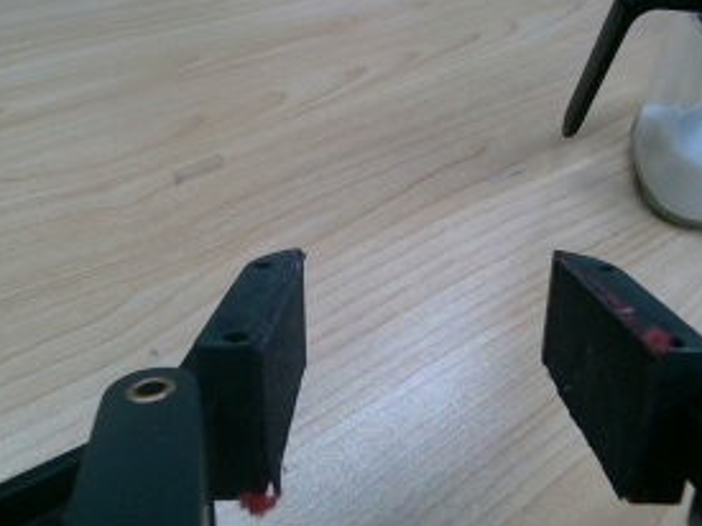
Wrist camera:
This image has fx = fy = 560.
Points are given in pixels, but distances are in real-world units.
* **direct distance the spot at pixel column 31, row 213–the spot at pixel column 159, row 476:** 19.1 cm
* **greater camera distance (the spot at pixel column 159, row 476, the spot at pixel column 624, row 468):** The spot at pixel column 624, row 468
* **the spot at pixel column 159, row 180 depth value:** 22.6 cm
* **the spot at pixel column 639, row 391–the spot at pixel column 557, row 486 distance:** 7.4 cm
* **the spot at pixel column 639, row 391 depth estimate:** 7.1 cm
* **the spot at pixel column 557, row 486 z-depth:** 13.3 cm
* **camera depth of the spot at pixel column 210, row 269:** 18.9 cm
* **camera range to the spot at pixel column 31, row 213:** 21.1 cm
